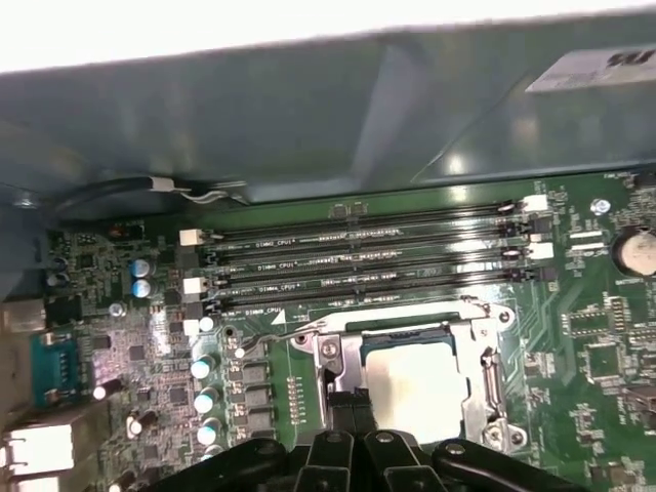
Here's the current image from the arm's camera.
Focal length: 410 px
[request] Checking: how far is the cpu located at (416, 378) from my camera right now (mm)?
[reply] 178 millimeters.
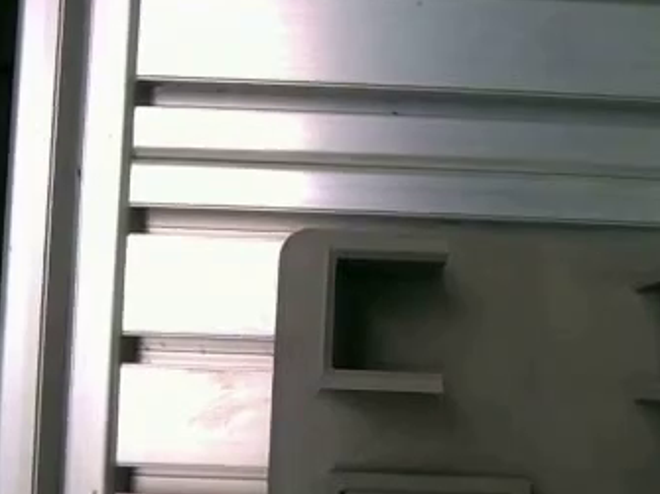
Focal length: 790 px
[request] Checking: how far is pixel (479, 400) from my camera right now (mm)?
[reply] 227 millimeters.
